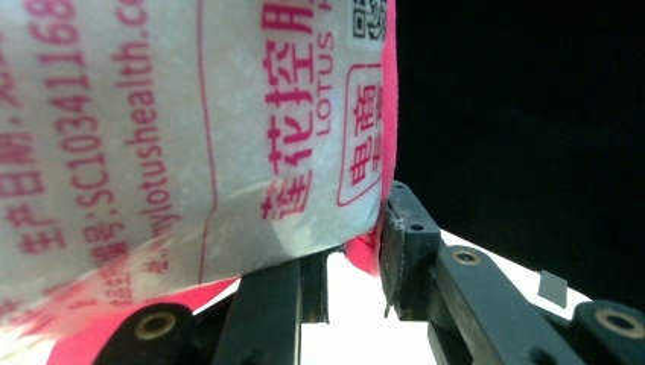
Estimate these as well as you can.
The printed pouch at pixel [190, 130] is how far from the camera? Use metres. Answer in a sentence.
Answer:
The distance between the lens and the printed pouch at pixel [190, 130] is 0.052 m.
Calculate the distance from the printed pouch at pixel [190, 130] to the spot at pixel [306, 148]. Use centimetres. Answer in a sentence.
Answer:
The Euclidean distance from the printed pouch at pixel [190, 130] to the spot at pixel [306, 148] measures 2.1 cm.
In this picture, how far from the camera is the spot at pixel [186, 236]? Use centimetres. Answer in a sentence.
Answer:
From where the picture was taken, the spot at pixel [186, 236] is about 6.0 cm away.
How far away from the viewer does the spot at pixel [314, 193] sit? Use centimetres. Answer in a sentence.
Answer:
The camera sees the spot at pixel [314, 193] at a depth of 6.8 cm.
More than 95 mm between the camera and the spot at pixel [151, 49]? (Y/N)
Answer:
N.
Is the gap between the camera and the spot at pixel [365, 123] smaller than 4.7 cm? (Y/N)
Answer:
N.
